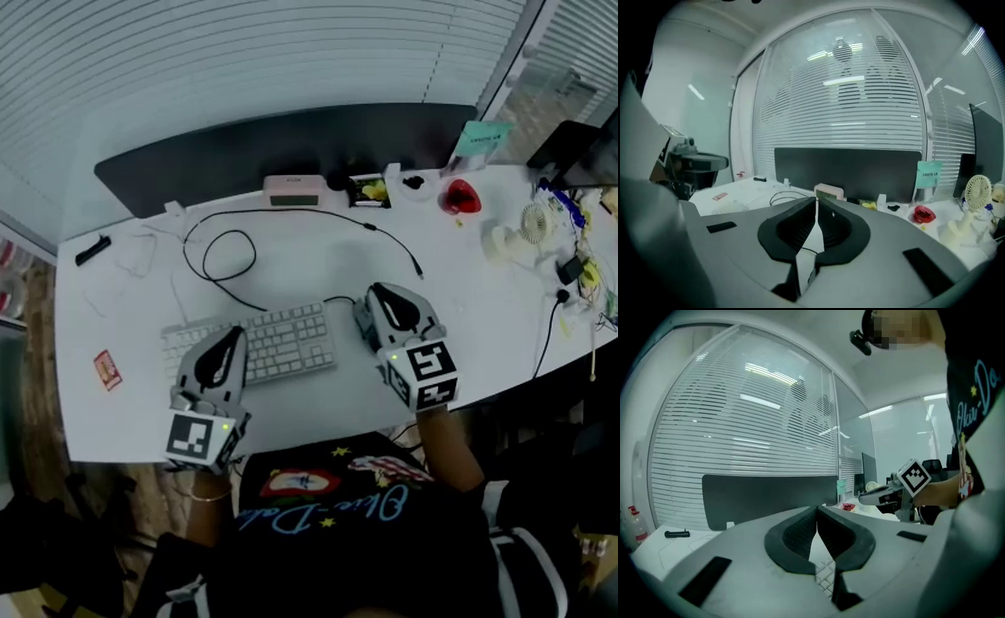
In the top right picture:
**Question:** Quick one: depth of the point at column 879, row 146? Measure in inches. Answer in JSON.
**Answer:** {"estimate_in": 15.3}

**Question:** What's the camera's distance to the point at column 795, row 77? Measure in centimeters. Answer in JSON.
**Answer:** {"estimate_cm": 57.2}

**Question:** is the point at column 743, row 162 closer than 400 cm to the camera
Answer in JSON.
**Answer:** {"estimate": true}

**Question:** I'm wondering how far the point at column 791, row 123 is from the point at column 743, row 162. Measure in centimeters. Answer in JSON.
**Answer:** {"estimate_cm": 156.5}

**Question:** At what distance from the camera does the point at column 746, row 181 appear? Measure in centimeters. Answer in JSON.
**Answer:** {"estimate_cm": 57.9}

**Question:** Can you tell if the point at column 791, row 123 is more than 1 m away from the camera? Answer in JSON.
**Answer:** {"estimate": false}

